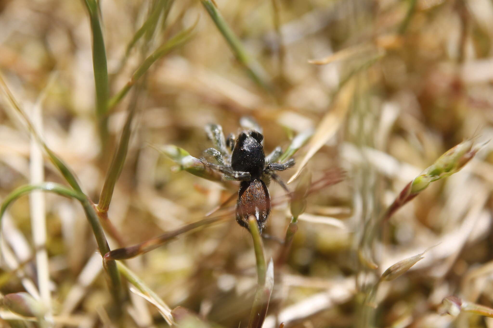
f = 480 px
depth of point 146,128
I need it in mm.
38
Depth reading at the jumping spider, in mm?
27
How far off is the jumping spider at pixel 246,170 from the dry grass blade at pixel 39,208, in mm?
13
